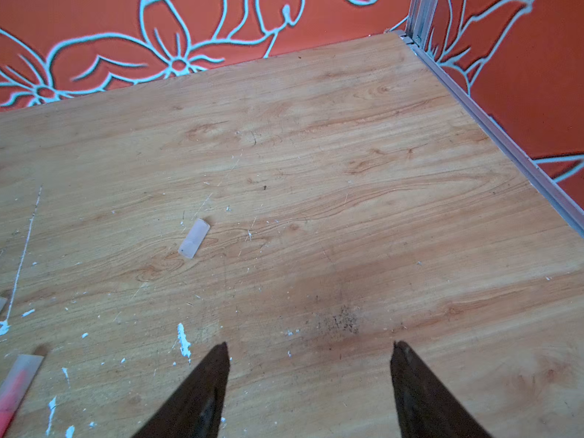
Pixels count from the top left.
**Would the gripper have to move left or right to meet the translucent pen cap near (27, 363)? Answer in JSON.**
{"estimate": "left"}

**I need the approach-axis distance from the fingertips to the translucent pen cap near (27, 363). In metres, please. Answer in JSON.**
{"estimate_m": 0.072}

